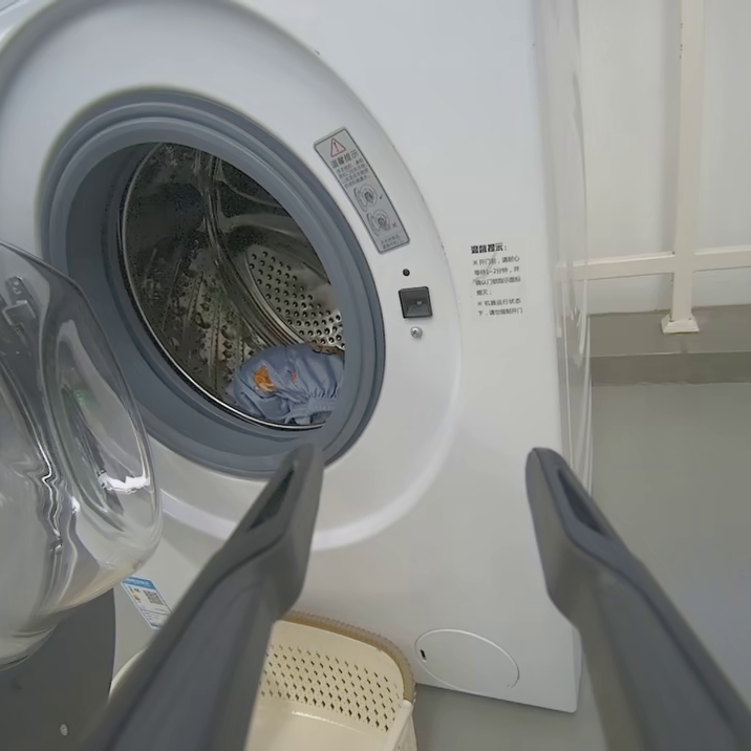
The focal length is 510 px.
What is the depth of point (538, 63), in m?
0.260
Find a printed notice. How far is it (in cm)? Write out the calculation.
Pixel: (495, 263)
Opposite edges: (495, 242), (499, 316)
Apparent size = √((499 − 495)² + (316 − 242)²) = 74 px
True size ≈ 4.5 cm
Distance from the camera = focal length × true size / apparent size = 510 × 4.5 / 74 = 31.0 cm
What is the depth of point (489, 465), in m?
0.377
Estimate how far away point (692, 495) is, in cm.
75.7
